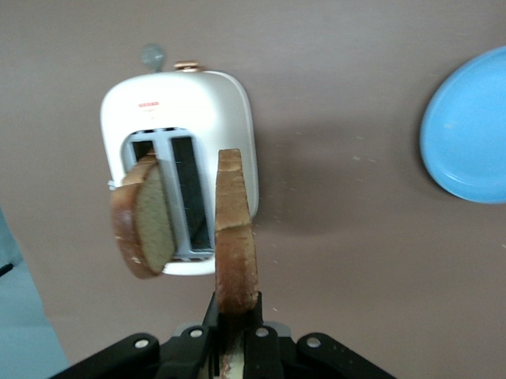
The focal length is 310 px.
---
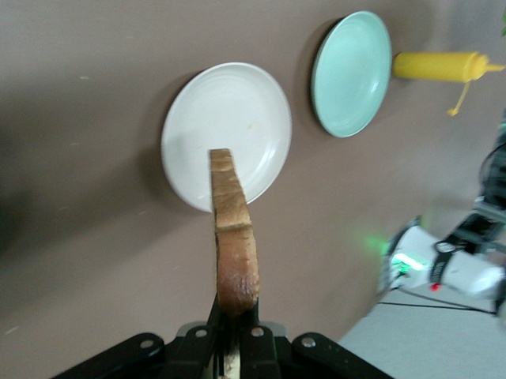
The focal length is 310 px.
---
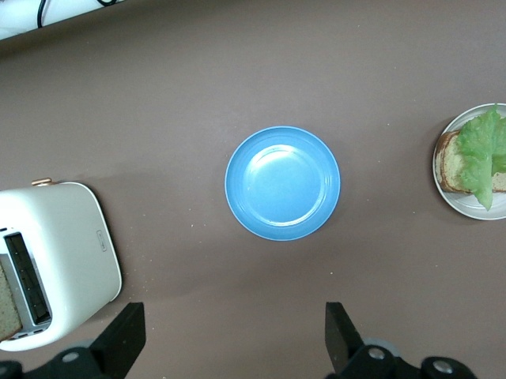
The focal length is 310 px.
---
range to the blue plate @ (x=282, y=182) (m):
0.54
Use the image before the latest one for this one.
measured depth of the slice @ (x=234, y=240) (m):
0.13
